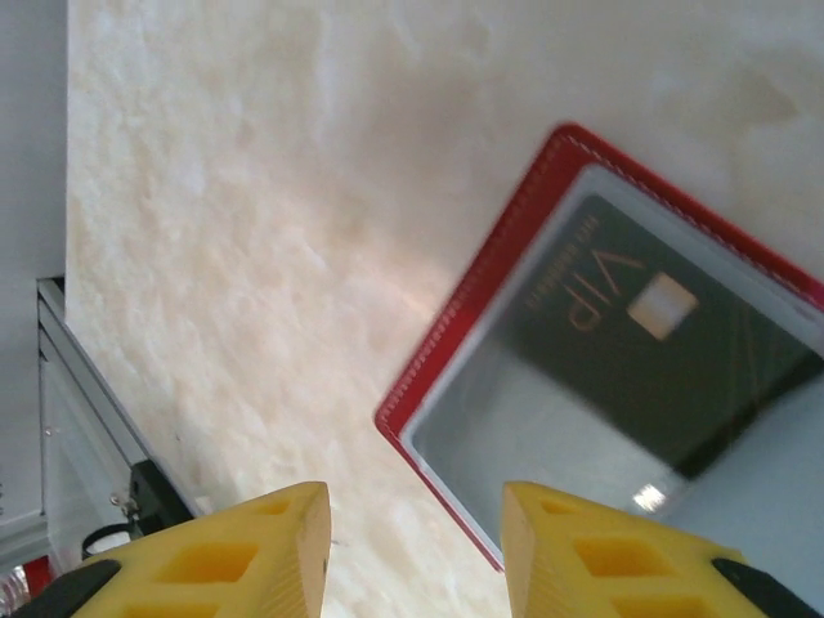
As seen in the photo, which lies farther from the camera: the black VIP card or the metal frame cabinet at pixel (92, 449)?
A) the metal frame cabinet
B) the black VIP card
A
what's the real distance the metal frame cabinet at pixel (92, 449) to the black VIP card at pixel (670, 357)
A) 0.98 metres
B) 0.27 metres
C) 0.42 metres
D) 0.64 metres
C
